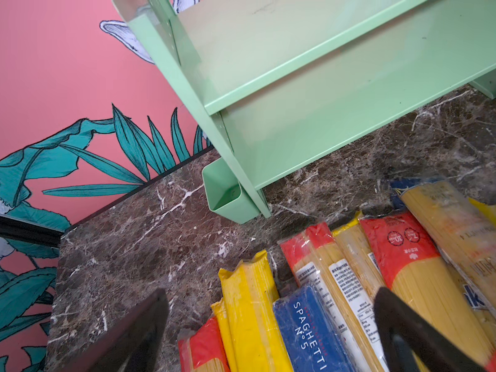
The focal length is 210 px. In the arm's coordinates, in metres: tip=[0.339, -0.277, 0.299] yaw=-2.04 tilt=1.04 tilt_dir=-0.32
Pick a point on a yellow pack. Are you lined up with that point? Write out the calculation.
Yellow pack: pixel (249, 291)
Going straight down, the gripper lands at: (307, 311)
Gap right in the image ≈ -0.086 m
Gap up in the image ≈ 0.027 m
Image right, in the arm's axes = (cos(yaw), sin(yaw)) = (cos(-2.04), sin(-2.04)) = (-0.452, -0.892)
Image up, in the arm's axes = (-sin(yaw), cos(yaw)) = (0.892, -0.452)
Move = gap right × image right + gap up × image up = -0.086 × (-0.452, -0.892) + 0.027 × (0.892, -0.452) = (0.063, 0.065) m
Goal = tip + move = (0.339, -0.277) + (0.063, 0.065) = (0.402, -0.212) m
Distance to move = √(0.063² + 0.065²) = 0.091 m
Lined up (within 0.02 m)? 0.091 ≥ 0.02, so no
